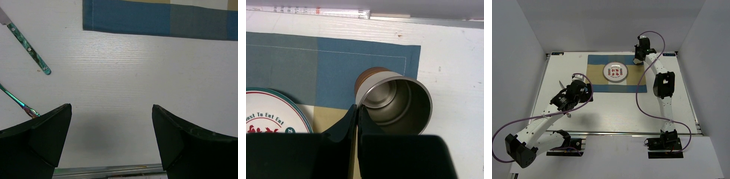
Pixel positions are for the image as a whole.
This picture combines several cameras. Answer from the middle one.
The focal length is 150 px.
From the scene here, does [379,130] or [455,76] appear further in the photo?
[455,76]

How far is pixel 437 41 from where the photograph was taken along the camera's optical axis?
0.224m

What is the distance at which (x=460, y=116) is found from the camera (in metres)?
0.223

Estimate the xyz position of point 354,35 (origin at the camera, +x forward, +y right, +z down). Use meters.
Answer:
(0.231, -0.017, -0.089)

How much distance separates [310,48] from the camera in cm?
23.6

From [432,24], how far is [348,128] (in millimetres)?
223

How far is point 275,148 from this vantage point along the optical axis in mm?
32

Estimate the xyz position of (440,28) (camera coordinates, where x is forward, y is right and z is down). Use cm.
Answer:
(22.3, 11.8, -9.7)

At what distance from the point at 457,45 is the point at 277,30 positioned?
291 millimetres

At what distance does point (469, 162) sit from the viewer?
222mm

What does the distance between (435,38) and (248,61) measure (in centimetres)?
31.0

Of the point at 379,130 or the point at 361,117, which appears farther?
the point at 361,117

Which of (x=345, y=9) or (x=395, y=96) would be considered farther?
(x=345, y=9)

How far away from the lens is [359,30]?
0.230 metres

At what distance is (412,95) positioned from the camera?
18.3 cm

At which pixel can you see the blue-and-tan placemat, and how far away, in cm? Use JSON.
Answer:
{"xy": [335, 71], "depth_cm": 23.3}

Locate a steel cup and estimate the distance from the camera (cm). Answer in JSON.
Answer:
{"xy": [402, 100], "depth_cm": 19.4}

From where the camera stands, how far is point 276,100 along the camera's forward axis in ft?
0.754

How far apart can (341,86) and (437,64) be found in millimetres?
154
